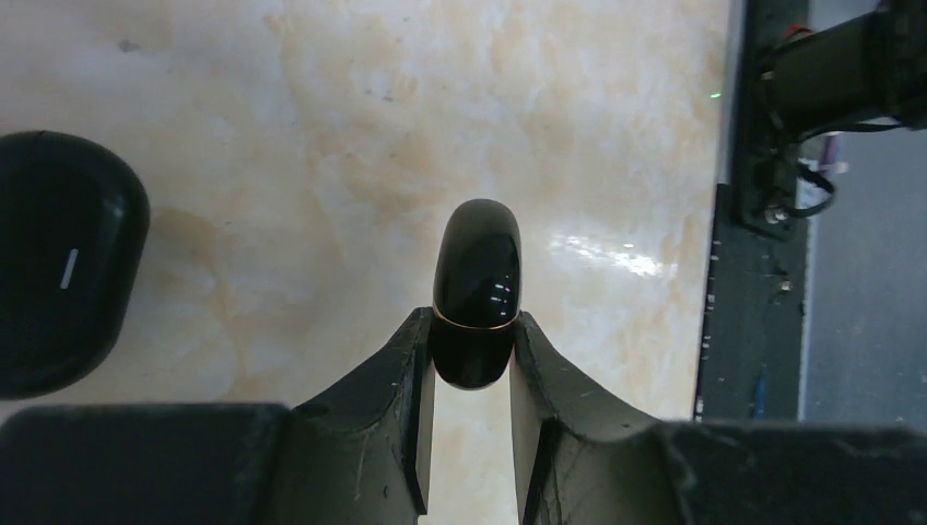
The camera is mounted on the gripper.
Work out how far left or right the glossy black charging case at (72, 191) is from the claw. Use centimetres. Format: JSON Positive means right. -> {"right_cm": -9.9}
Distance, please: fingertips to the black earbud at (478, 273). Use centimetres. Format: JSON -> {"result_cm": 3.7}
